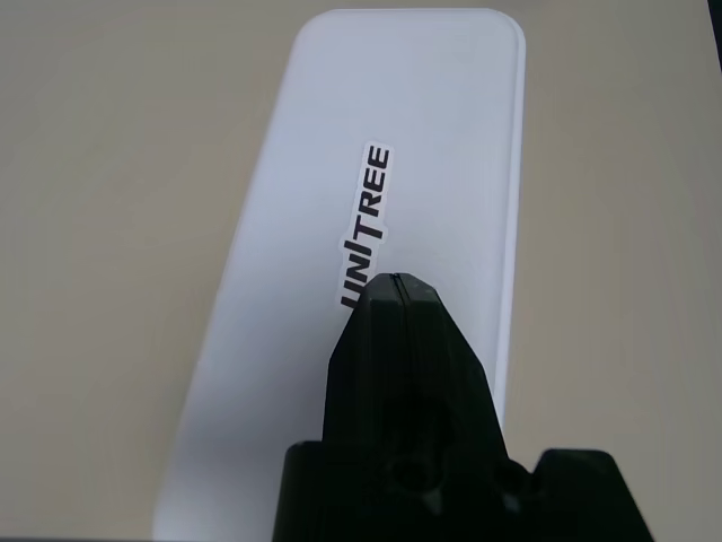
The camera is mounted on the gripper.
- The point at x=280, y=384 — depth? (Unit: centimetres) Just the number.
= 12.3
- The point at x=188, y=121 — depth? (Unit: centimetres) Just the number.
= 18.9
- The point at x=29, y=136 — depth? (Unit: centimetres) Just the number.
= 19.5
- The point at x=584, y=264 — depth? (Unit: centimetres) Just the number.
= 15.5
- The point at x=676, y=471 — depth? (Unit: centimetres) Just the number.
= 13.0
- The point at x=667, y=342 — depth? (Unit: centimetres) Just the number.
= 14.3
